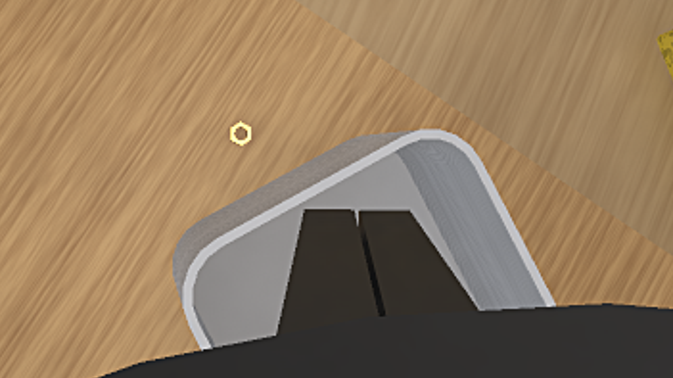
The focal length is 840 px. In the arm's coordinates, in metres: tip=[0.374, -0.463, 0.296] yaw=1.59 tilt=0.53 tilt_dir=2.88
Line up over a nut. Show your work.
Nut: pixel (248, 133)
Spot straight below the gripper: (190, 176)
Gap right in the picture ≈ 0.026 m
Gap up in the picture ≈ 0.021 m
Picture right, in the arm's axes = (cos(yaw), sin(yaw)) = (cos(1.59), sin(1.59)) = (-0.019, 1.000)
Picture up, in the arm's axes = (-sin(yaw), cos(yaw)) = (-1.000, -0.019)
Move = gap right × picture right + gap up × picture up = 0.026 × (-0.019, 1.000) + 0.021 × (-1.000, -0.019) = (-0.021, 0.026) m
Goal = tip + move = (0.374, -0.463) + (-0.021, 0.026) = (0.353, -0.437) m
Distance to move = √((-0.021)² + 0.026²) = 0.033 m
Lined up to begin with (within 0.02 m)? 0.033 ≥ 0.02, so no
